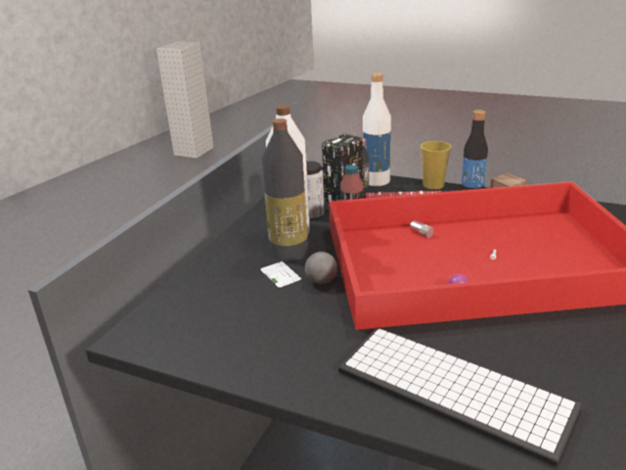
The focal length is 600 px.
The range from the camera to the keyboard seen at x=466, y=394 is 0.93 m.
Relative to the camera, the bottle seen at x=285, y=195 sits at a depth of 1.26 m.
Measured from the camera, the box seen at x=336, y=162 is 1.51 m away.
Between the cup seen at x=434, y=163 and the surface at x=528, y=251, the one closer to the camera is the surface at x=528, y=251.
